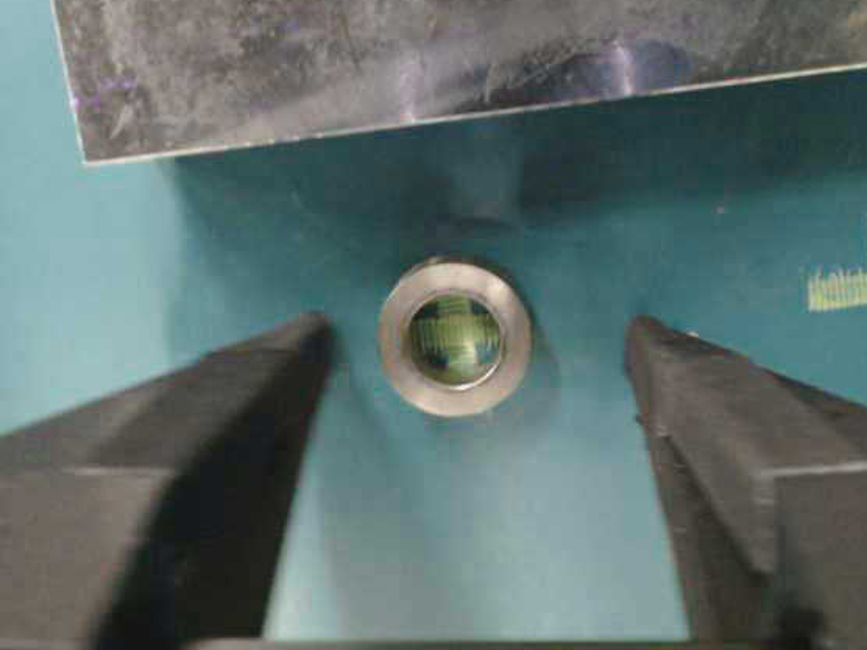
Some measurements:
Along the camera's viewing axis, the washer is seventeen centimetres out.
The Euclidean distance from the washer at (454,337) to the teal table cover at (516,569) measures four centimetres.
